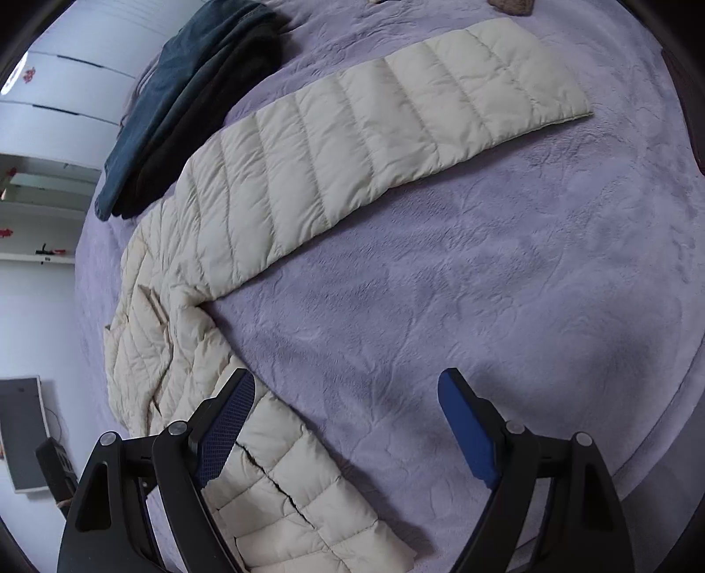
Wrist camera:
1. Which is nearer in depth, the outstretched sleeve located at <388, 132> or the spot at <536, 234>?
The spot at <536, 234>.
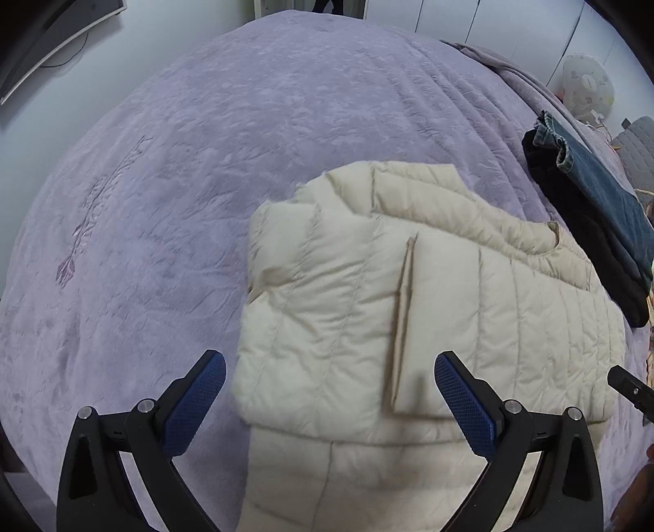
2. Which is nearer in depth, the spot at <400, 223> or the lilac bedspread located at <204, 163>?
The spot at <400, 223>.
